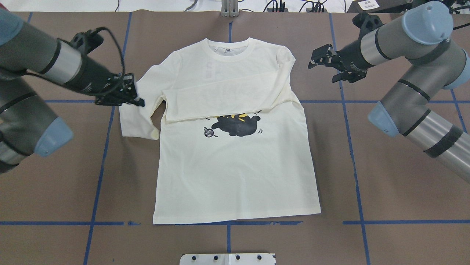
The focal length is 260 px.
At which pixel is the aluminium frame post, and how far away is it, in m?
(229, 8), 0.992 m
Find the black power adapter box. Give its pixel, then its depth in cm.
(374, 6), 110.9 cm
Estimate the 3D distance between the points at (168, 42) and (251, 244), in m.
0.77
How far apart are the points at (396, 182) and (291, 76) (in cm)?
48.2
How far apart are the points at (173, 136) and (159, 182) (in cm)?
15.6
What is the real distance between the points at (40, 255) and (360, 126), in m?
1.04
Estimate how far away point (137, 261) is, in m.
0.72
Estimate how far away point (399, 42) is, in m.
0.50
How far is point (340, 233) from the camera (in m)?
0.75
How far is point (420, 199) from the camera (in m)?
0.79
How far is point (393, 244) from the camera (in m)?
0.74
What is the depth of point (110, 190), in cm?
78.9
